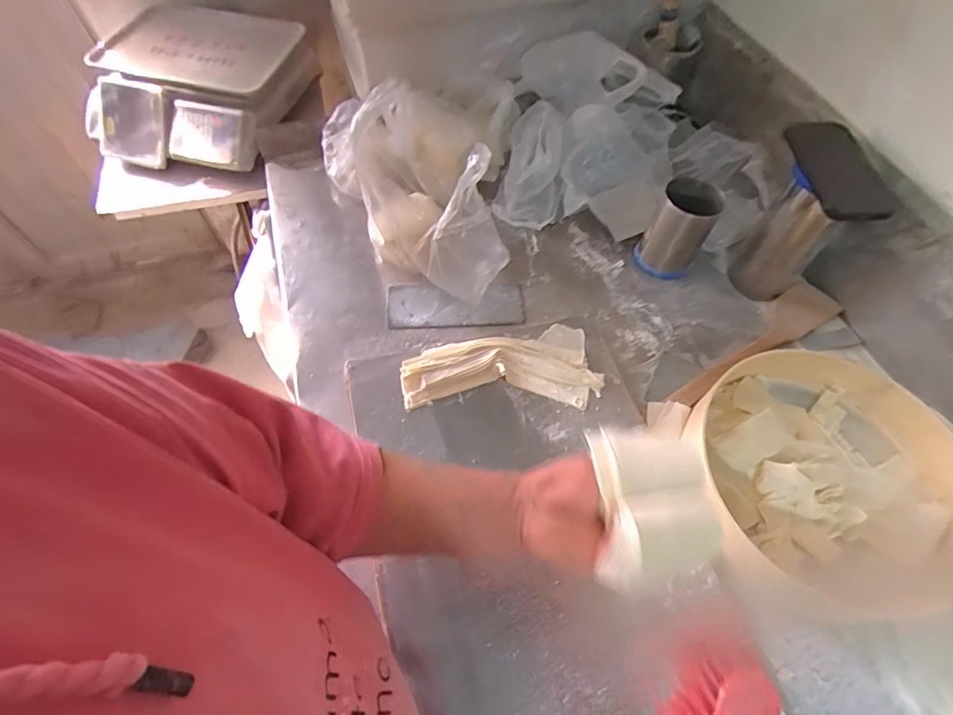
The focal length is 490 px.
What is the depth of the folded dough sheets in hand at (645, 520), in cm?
34.5
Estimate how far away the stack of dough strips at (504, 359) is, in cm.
62.9
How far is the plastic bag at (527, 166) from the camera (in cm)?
79.3
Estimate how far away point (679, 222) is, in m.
0.675
